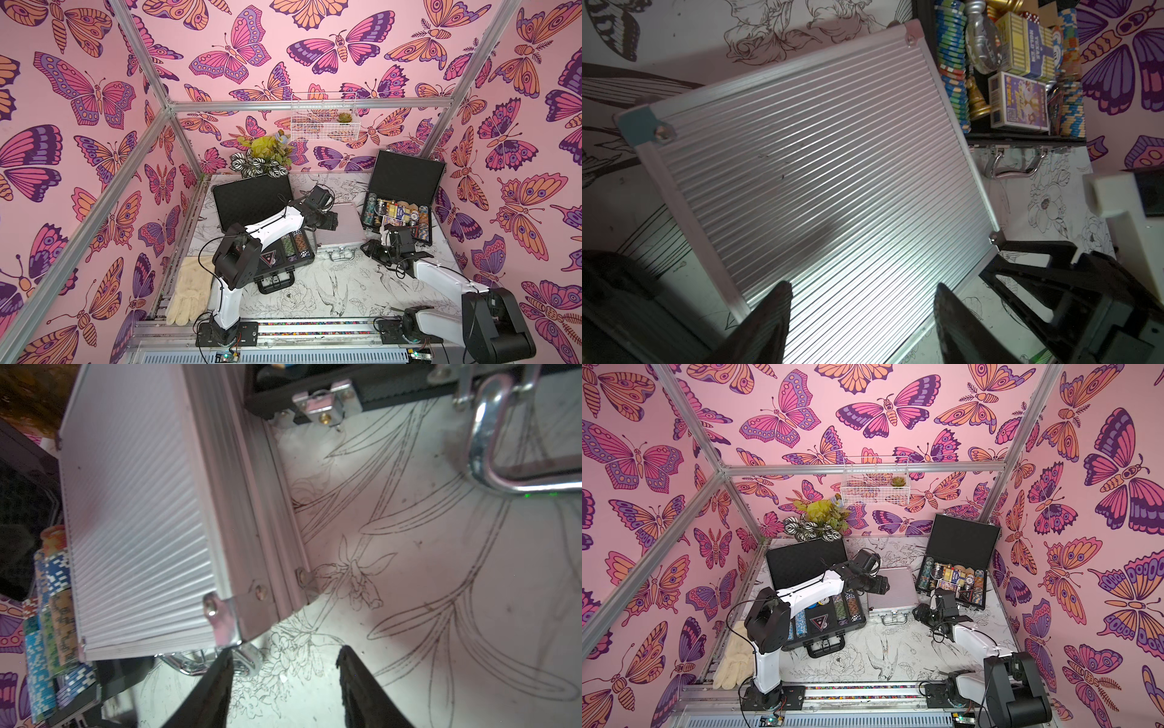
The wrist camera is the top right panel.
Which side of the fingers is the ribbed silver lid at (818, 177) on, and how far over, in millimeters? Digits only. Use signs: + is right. -30
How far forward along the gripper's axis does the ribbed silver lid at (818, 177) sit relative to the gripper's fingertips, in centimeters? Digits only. 5.8
